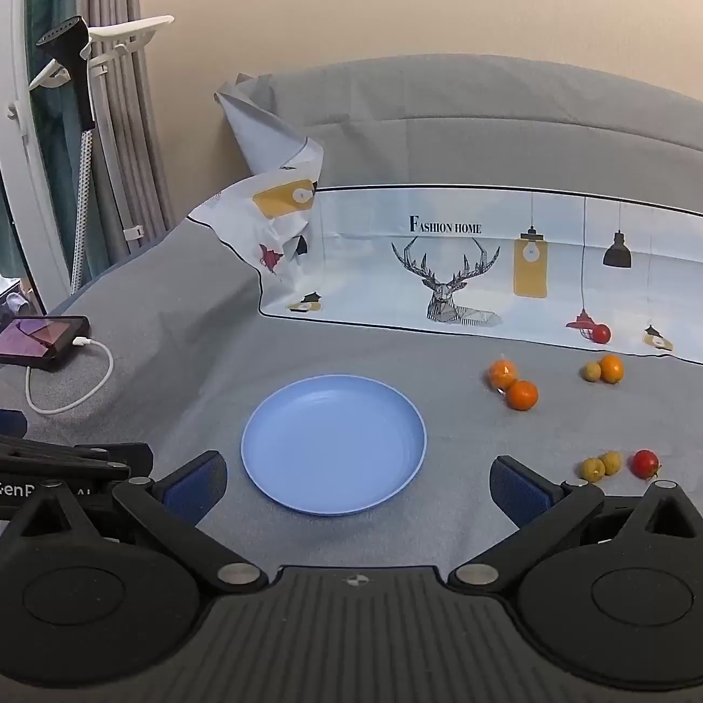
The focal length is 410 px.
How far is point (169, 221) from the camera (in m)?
1.01
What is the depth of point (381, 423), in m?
0.45
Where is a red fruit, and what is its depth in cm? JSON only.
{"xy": [643, 464], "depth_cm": 34.9}
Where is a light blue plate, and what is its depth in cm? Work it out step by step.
Pixel: (331, 445)
Opposite edges: (241, 445), (426, 445)
Size in the image = 426 - 241 = 185 px
Real size: about 19.2 cm
Distance = focal length * real size / size in the image = 410 * 19.2 / 185 = 42.6 cm
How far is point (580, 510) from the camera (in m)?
0.07
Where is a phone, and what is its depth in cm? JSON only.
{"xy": [39, 343], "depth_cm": 31.9}
